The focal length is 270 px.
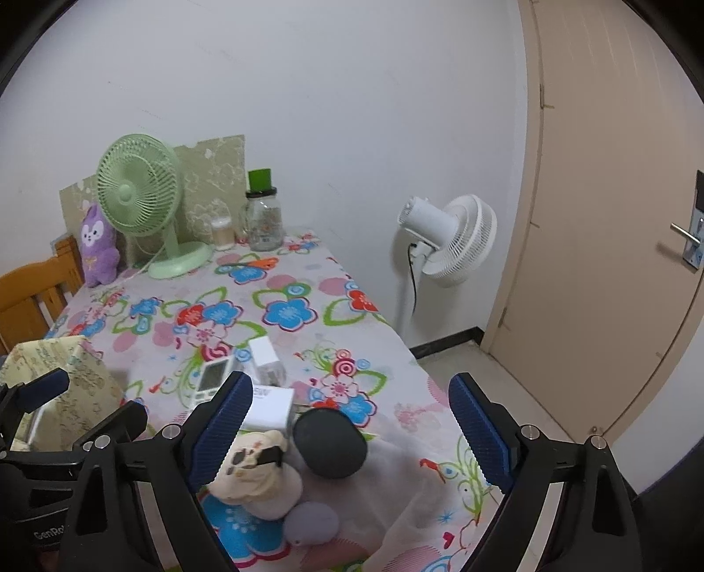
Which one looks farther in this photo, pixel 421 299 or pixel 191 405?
pixel 421 299

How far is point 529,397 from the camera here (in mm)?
1036

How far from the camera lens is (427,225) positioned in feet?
2.213

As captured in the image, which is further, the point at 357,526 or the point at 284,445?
the point at 284,445

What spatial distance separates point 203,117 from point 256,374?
624 millimetres

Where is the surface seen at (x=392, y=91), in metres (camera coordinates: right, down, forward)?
(0.123, -0.604, 0.600)

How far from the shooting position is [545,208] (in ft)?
2.653

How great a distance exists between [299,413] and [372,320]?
177 millimetres

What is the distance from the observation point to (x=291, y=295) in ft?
1.416

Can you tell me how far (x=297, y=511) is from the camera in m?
0.159

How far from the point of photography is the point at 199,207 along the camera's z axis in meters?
0.600

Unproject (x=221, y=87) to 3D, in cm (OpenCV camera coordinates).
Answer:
(-31.5, -52.6, 45.3)

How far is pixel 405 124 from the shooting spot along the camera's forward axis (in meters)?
0.670

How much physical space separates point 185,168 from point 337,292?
0.521m

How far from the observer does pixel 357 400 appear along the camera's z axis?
26.3cm

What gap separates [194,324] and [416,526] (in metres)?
0.382
